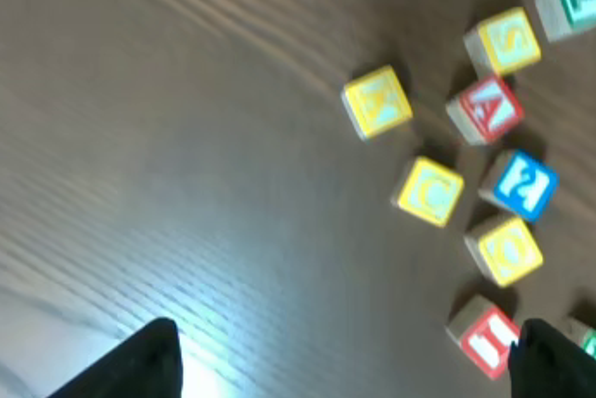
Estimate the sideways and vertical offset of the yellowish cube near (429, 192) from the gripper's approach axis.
49 millimeters right / 88 millimeters down.

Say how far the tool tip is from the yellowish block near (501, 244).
241 millimeters.

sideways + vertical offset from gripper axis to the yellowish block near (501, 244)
91 millimeters right / 114 millimeters down.

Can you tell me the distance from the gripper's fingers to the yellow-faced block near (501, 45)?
263 millimeters.

